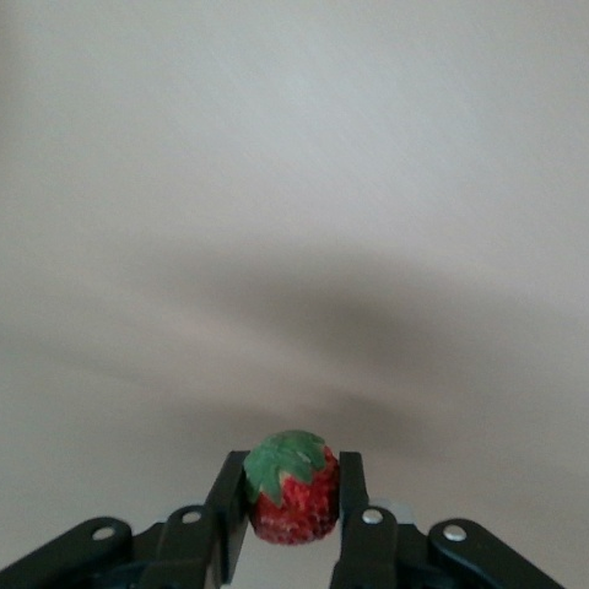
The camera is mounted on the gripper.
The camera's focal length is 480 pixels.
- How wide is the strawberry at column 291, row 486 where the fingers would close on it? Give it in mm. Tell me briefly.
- Measured across, the strawberry at column 291, row 486 comes to 27 mm.
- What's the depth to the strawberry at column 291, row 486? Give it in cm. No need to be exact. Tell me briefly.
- From the viewpoint of this photo, the strawberry at column 291, row 486 is 13 cm away.
